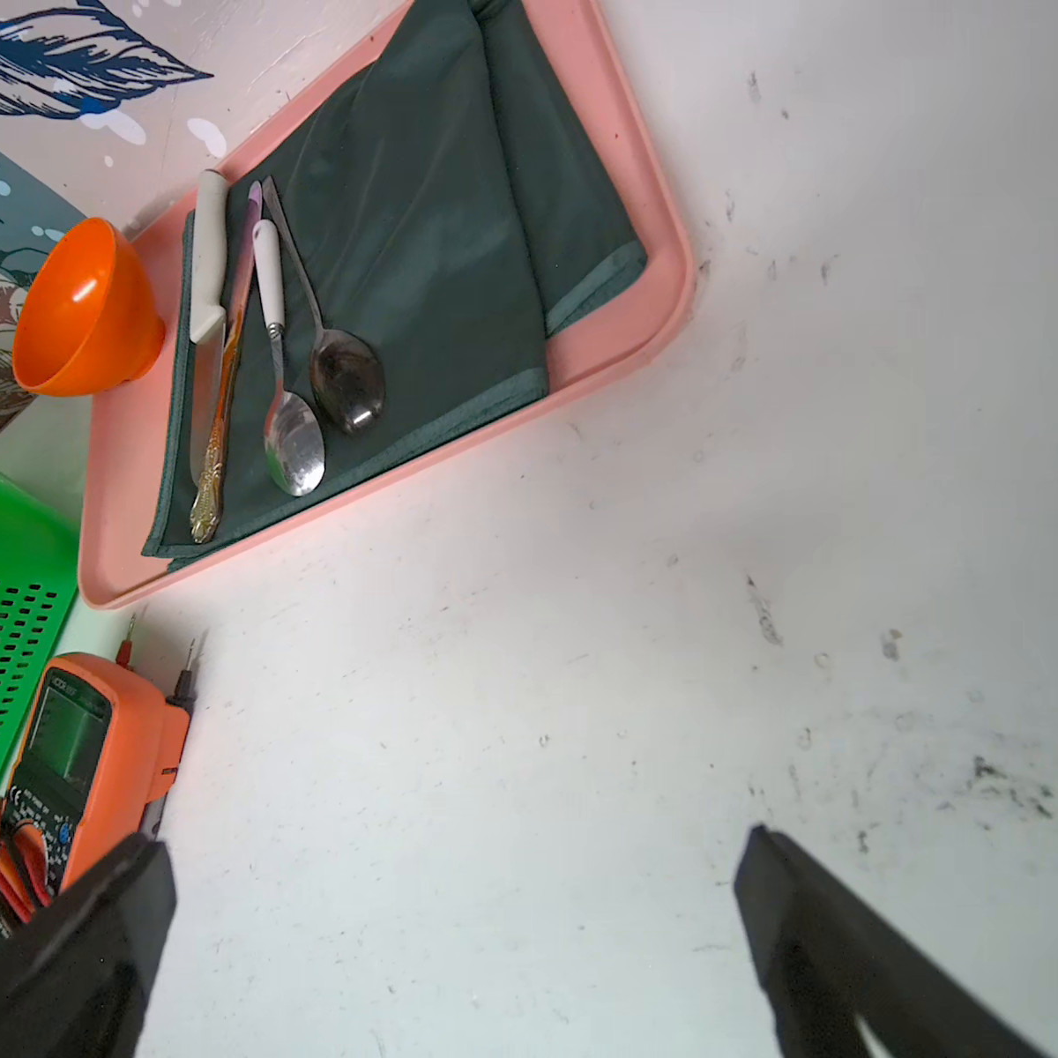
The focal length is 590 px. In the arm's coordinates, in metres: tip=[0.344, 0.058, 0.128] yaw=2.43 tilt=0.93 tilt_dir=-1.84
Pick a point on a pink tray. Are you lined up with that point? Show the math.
Pink tray: at (631, 328)
Where the gripper would land, going straight down: (637, 807)
Gap right in the image ~ 0.015 m
Gap up in the image ~ 0.161 m
Image right, in the arm's axes = (cos(yaw), sin(yaw)) = (cos(2.43), sin(2.43)) = (-0.757, 0.653)
Image up, in the arm's axes = (-sin(yaw), cos(yaw)) = (-0.653, -0.757)
Move = gap right * image right + gap up * image up = 0.015 * (-0.757, 0.653) + 0.161 * (-0.653, -0.757) = (-0.116, -0.112) m
Goal = tip + move = (0.344, 0.058) + (-0.116, -0.112) = (0.228, -0.054) m
Length of the move = sqrt((-0.116)**2 + (-0.112)**2) = 0.161 m
Lined up (within 0.02 m)? 0.161 >= 0.02, so no
